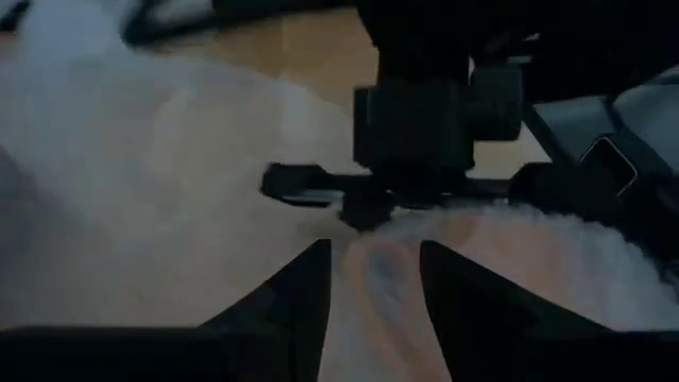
(1) Checking: how far is point (121, 148) from my camera right now? Tell me briefly.
Solution: 32.4 cm, roughly.
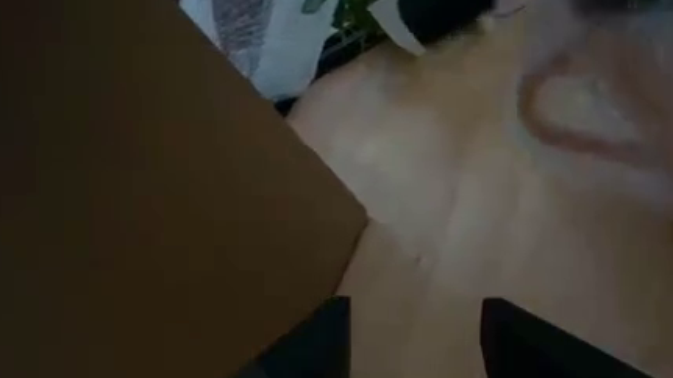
(2) Checking: how far is point (300, 205) from my camera right now? Tell me briefly.
Solution: 30.6 cm, roughly.
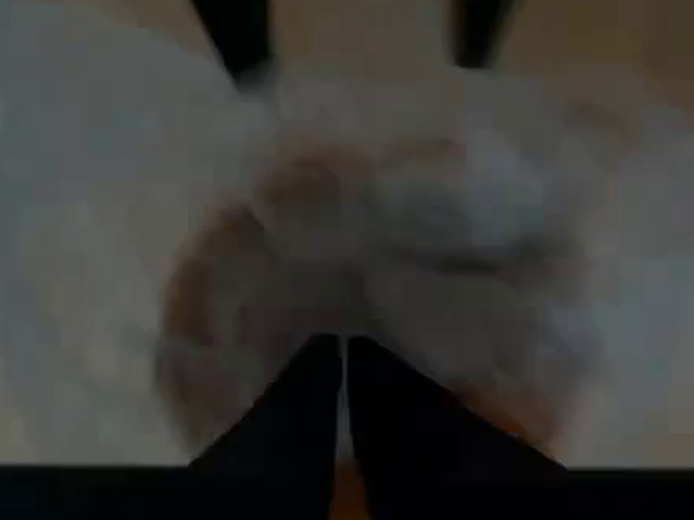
(3) Checking: how far is point (682, 135) from my camera right now? Tell me briefly.
Solution: 20.2 cm, roughly.
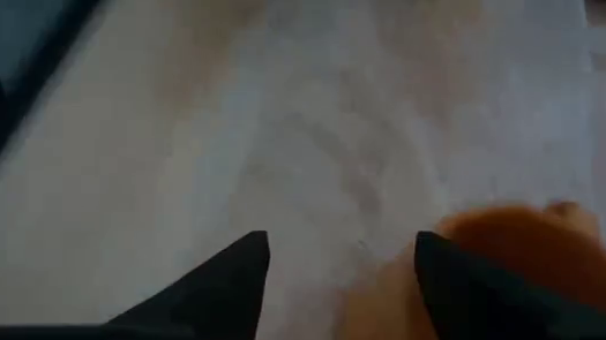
(4) Checking: how far is point (135, 13) from my camera right now? Tell me briefly.
Solution: 25.6 cm, roughly.
